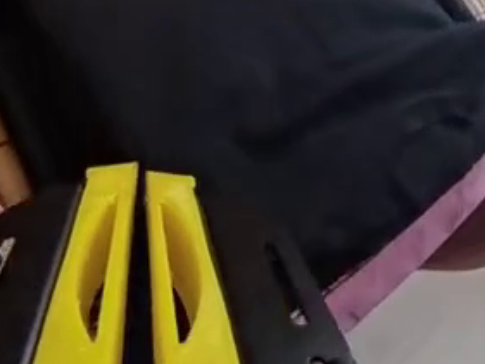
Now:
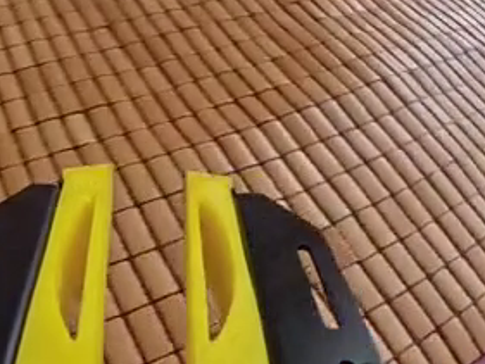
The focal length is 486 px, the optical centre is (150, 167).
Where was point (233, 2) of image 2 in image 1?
out of view
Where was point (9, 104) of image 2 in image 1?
out of view
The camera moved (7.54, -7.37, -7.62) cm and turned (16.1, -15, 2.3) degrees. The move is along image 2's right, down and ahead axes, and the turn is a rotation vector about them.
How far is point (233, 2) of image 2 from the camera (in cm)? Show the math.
Same point in image 1: out of view, so can't triangulate
Depth by eye: about 66.5 cm
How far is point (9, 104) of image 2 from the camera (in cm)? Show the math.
Same point in image 1: out of view, so can't triangulate
Depth by eye: about 52.9 cm
